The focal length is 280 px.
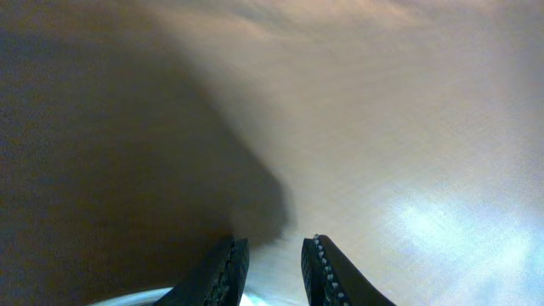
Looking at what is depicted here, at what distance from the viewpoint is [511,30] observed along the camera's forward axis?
0.645 ft

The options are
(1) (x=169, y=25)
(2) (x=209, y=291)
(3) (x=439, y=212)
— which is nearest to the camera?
(2) (x=209, y=291)

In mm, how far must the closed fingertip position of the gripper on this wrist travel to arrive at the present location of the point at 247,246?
9

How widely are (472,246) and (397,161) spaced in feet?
0.302

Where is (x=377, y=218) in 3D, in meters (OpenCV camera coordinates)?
(0.049, 0.031, 0.130)

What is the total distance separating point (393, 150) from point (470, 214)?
0.274 ft

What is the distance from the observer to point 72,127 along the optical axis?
7.3 centimetres

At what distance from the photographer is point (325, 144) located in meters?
0.114

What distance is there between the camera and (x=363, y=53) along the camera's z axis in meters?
0.125

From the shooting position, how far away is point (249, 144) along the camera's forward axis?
0.320 feet

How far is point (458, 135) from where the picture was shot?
164 millimetres

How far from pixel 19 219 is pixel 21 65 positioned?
38 millimetres

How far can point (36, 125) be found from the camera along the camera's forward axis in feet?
0.226

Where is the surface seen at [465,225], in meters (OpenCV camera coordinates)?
(0.117, 0.044, 0.168)

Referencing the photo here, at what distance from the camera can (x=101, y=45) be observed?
0.248 ft

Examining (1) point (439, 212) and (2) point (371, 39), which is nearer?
(2) point (371, 39)

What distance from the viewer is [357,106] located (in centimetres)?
12.3

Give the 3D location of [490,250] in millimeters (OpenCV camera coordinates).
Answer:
(146, 65, 184)

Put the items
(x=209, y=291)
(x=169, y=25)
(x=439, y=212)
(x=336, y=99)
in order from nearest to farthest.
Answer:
(x=209, y=291), (x=169, y=25), (x=336, y=99), (x=439, y=212)

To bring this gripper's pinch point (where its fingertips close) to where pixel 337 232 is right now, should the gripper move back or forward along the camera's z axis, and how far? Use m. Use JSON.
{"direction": "forward", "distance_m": 0.023}

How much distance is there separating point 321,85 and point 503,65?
165 mm

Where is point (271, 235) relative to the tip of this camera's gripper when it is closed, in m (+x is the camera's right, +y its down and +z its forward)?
(0.000, -0.003, 0.007)

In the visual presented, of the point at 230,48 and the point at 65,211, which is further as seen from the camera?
the point at 230,48

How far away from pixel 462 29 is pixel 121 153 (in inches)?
7.69

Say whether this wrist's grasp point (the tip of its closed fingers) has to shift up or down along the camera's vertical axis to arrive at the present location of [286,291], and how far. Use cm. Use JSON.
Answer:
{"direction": "down", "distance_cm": 1.9}

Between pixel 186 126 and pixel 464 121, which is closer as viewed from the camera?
pixel 186 126

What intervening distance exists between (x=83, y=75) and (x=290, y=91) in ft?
0.216
